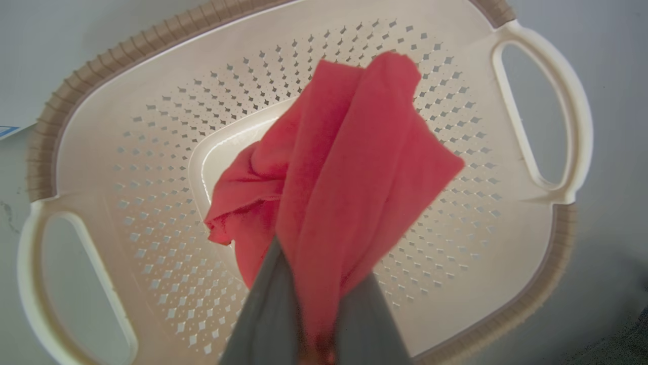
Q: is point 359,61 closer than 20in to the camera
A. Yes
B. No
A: A
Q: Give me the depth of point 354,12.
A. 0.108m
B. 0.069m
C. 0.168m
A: C
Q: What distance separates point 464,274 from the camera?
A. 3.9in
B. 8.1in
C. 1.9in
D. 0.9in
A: B
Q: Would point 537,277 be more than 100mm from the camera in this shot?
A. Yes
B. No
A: A
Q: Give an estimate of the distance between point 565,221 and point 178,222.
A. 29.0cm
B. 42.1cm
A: A
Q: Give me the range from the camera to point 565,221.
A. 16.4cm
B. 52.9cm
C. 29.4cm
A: A
